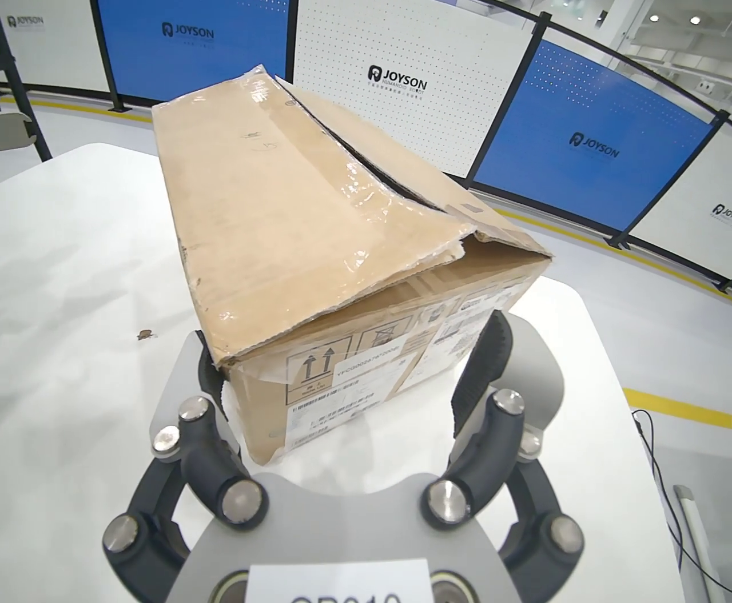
pixel (422,138) depth from viewpoint:
2.04 m
point-to-point distance pixel (567,411)–pixel (422,138):
2.22 m
depth to pixel (146,20):
1.67 m
pixel (416,65) camera distance:
1.73 m
pixel (147,146) camera depth:
1.76 m
which farther pixel (635,208) vs pixel (55,148):
pixel (635,208)
